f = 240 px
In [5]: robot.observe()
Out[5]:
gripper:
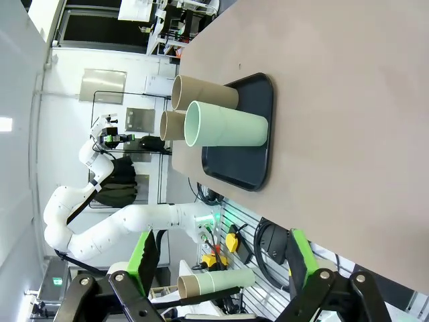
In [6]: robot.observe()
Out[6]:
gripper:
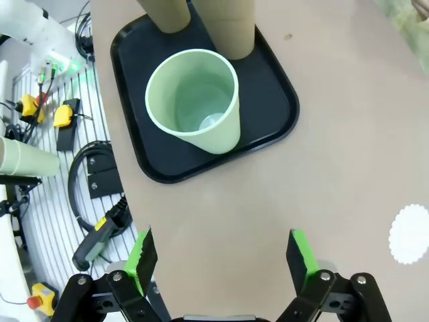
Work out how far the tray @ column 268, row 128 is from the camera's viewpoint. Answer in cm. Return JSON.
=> {"estimate_cm": 34.8}
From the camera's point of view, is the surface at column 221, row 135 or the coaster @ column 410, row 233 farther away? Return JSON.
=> {"estimate": "coaster @ column 410, row 233"}
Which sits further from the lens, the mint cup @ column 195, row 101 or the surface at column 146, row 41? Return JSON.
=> {"estimate": "surface at column 146, row 41"}
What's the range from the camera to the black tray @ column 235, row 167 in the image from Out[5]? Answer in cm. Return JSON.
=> {"estimate_cm": 61.9}
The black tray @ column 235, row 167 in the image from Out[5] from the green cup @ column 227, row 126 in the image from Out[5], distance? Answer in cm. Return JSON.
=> {"estimate_cm": 19.4}
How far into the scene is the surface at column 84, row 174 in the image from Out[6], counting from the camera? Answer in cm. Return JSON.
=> {"estimate_cm": 56.9}
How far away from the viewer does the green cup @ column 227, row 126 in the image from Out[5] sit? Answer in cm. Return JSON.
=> {"estimate_cm": 44.2}
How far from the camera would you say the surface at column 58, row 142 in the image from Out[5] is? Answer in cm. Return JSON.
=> {"estimate_cm": 363.3}
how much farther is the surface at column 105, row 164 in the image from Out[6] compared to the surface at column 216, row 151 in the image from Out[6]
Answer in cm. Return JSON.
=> {"estimate_cm": 21.2}
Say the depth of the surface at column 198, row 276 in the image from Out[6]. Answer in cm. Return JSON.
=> {"estimate_cm": 34.6}
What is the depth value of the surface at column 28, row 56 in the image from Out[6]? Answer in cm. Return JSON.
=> {"estimate_cm": 69.9}
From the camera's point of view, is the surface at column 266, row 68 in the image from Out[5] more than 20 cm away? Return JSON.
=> {"estimate": true}
